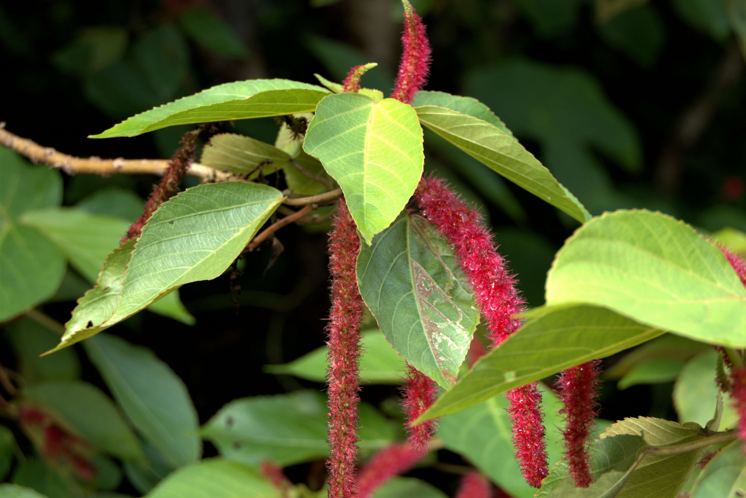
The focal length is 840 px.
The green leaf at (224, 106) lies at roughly 55 cm from the camera.
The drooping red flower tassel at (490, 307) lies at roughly 53 cm from the camera.
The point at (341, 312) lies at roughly 55 cm from the camera.
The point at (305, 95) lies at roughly 57 cm from the camera.
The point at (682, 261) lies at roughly 47 cm from the camera.
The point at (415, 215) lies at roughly 61 cm from the camera.
